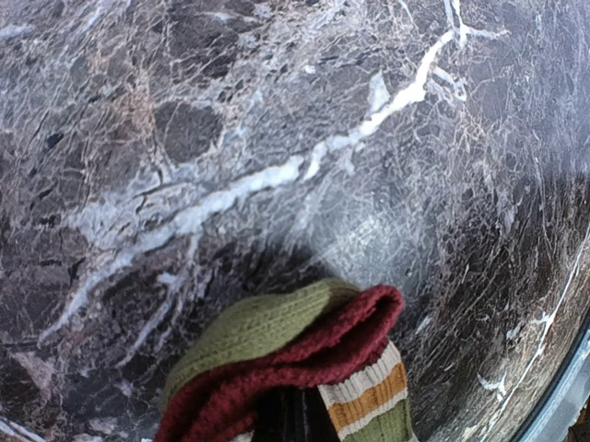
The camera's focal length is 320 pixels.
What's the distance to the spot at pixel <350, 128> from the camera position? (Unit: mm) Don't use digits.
Ninety-one millimetres.
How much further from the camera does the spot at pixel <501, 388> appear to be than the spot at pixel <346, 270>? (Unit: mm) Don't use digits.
Sixty-seven millimetres.
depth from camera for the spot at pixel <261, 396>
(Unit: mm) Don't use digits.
Seventy-eight millimetres.
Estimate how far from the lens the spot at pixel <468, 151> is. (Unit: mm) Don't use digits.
One hundred eleven millimetres.
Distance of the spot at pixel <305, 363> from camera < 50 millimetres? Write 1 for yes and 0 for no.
0
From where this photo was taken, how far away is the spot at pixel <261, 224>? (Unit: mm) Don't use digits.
Eighty-six millimetres.
